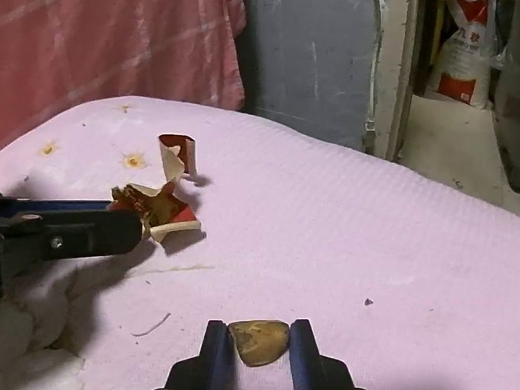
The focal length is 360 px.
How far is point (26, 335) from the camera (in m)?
0.123
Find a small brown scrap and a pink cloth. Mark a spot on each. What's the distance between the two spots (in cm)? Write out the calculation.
Small brown scrap: pixel (258, 342), depth ≈ 11.5 cm
Pink cloth: pixel (428, 259), depth ≈ 13.4 cm
Difference in the image plane ≈ 7.5 cm
Depth difference = 13.4 - 11.5 = 1.9 cm
Straight-line distance = sqrt(difference in the image plane^2 + depth difference^2) = sqrt(7.5^2 + 1.9^2) = 7.7 cm
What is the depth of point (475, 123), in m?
1.074
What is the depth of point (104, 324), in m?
0.129
